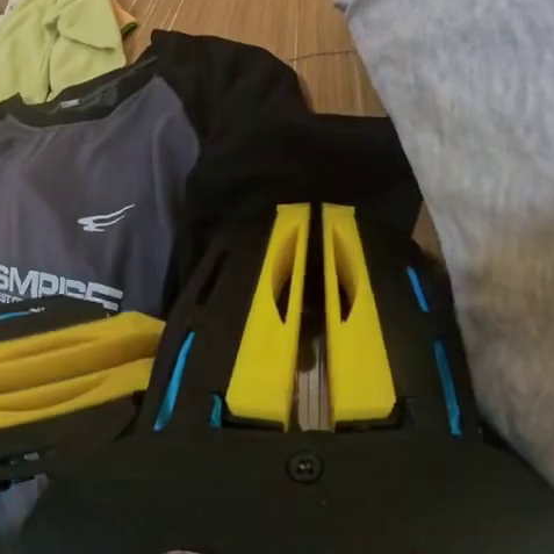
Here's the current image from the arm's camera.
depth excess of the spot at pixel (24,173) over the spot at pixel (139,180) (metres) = 0.04
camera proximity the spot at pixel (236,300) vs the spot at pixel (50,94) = spot at pixel (236,300)
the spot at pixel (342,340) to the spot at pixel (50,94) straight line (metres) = 0.53
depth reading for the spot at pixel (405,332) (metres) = 0.07
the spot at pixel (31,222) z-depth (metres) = 0.26
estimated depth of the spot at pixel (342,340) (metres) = 0.07
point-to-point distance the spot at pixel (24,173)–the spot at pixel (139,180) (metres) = 0.17
